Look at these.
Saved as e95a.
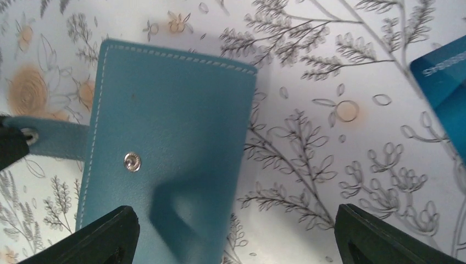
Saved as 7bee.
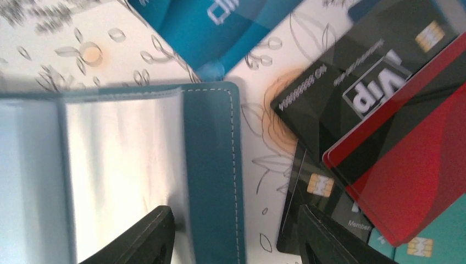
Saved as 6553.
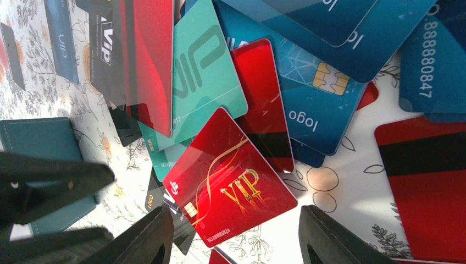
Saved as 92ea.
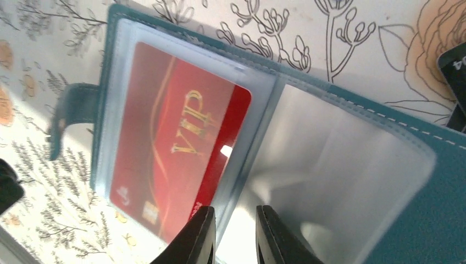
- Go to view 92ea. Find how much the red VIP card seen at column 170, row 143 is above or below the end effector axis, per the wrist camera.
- 25 mm up
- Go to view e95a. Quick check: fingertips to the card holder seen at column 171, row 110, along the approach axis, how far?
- 24 mm
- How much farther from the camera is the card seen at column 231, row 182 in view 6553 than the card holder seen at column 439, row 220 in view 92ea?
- 41 mm
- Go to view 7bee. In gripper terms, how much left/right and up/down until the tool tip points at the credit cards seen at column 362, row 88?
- 55 mm to the right, then 45 mm up
